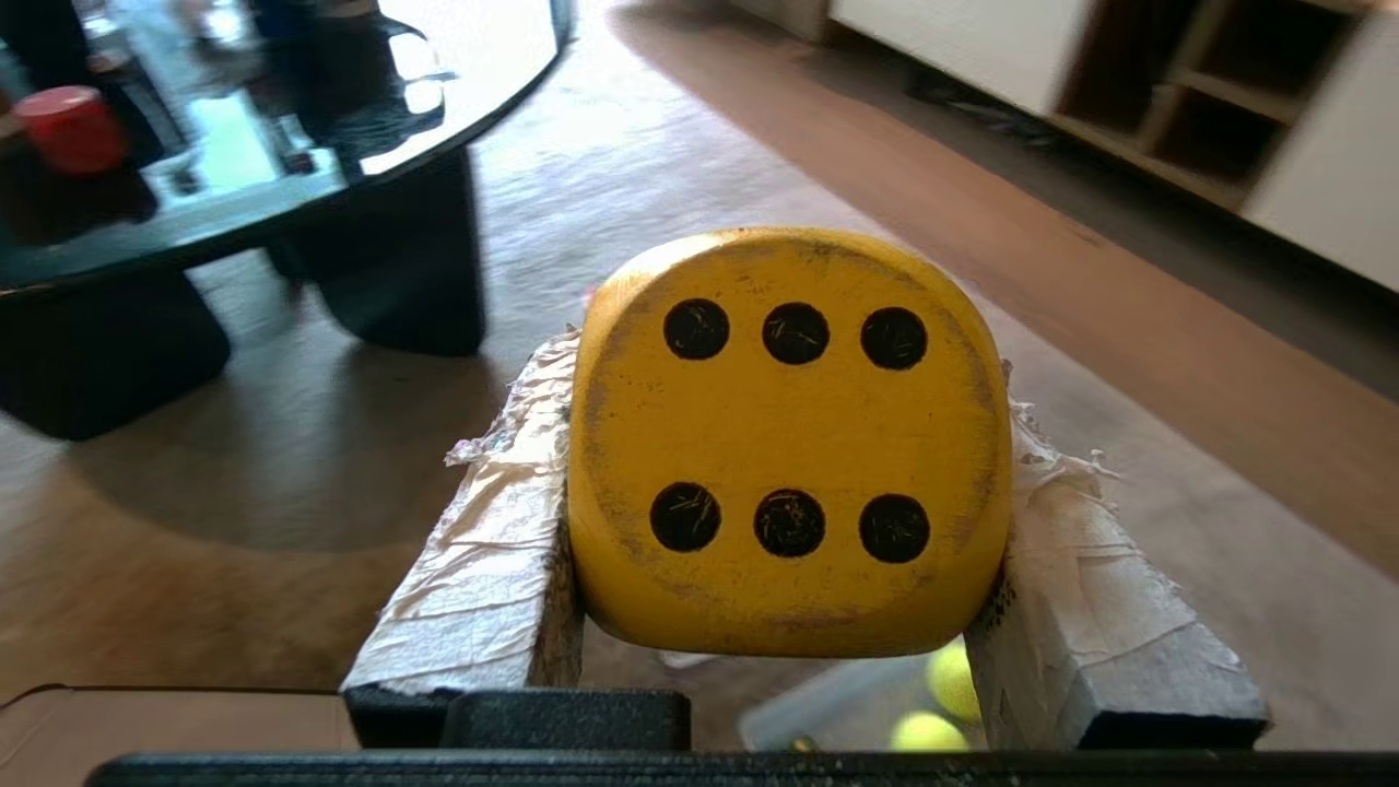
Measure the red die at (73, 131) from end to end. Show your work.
Physical size ≈ 5.7 cm
Edges: (41, 153), (107, 108)
Size in pixels = √((107 − 41)² + (153 − 108)²) = 80 px
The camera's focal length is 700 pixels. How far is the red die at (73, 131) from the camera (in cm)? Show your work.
Distance = focal length × physical size / size in pixels = 700 × 5.7 / 80 = 49.9 cm
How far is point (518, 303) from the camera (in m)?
1.117
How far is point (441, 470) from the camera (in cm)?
90.1
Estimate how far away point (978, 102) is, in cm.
153.4
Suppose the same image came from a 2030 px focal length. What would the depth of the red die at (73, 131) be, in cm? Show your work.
Distance = focal length × physical size / size in pixels = 2030 × 5.7 / 80 = 144.6 cm
